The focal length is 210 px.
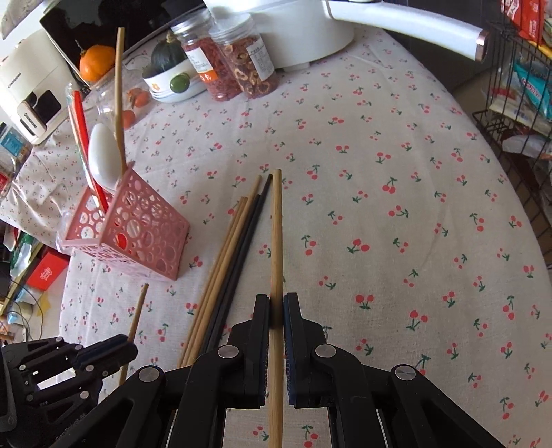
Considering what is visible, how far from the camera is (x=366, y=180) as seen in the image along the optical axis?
223 mm

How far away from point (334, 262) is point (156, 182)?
0.842ft

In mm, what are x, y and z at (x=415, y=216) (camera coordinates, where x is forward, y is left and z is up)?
(193, -116, 13)

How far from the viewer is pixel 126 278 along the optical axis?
26.1 centimetres

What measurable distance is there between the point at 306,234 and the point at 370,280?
6.7cm

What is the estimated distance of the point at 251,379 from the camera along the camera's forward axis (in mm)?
68

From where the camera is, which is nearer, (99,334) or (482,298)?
(482,298)

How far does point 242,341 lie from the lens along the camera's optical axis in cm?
8.8

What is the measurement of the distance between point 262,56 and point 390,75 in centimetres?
17.6

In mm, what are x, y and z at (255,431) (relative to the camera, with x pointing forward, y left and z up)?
(153, 17, -154)

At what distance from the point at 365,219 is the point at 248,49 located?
0.828 ft

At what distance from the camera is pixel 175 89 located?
31.7 centimetres

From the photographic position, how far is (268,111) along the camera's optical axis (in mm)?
310

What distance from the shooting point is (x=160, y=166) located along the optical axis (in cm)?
32.8

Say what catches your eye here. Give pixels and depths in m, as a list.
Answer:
- bowl [164, 84]: 0.343 m

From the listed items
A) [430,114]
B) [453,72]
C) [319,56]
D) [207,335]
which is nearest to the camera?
[207,335]

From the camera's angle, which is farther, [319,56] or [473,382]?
[319,56]

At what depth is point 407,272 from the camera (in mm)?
176
